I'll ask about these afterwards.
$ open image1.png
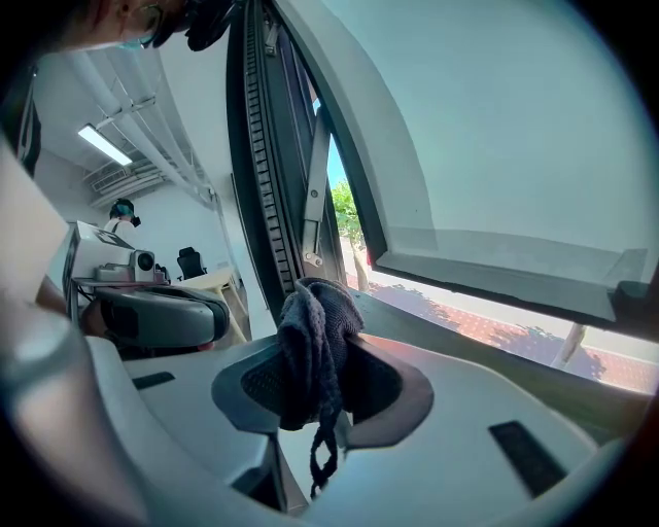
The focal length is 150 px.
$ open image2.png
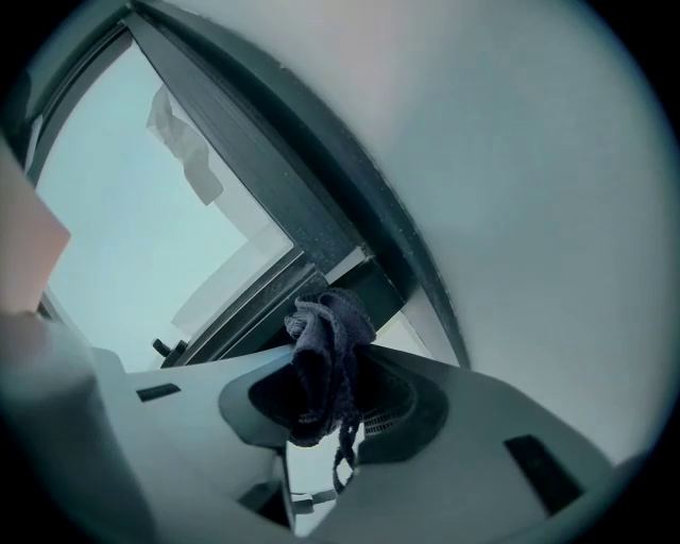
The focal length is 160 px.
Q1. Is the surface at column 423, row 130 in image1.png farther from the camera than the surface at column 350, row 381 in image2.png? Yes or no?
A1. yes

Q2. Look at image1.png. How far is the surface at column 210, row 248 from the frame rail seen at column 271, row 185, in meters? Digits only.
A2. 3.782

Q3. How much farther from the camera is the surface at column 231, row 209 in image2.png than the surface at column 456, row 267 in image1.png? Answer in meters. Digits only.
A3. 0.067

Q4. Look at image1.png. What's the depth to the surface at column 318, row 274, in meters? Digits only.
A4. 0.255

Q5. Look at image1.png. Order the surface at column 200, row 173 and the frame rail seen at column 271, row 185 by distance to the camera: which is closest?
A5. frame rail seen at column 271, row 185

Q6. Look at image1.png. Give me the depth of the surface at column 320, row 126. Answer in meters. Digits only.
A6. 0.204

